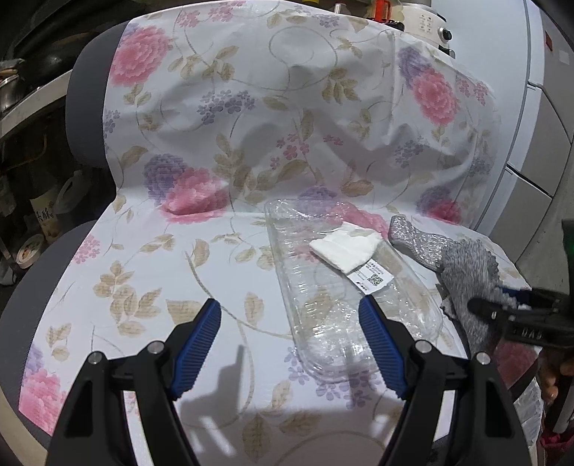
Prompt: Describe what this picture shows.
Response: A robot's black gripper fingers reach toward a floral-covered surface holding a clear plastic tray with a crumpled white piece on it, while another black gripper at the right holds a grey crumpled item.

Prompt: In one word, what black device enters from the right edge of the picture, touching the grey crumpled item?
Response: Gripper

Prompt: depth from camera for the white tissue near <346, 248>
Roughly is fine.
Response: about 24 cm

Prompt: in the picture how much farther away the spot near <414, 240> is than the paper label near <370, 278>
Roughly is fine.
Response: about 7 cm

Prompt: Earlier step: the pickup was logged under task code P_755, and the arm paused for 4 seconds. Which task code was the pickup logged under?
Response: Task code P_755

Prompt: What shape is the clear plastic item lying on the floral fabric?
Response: It is roughly rectangular with rounded corners.

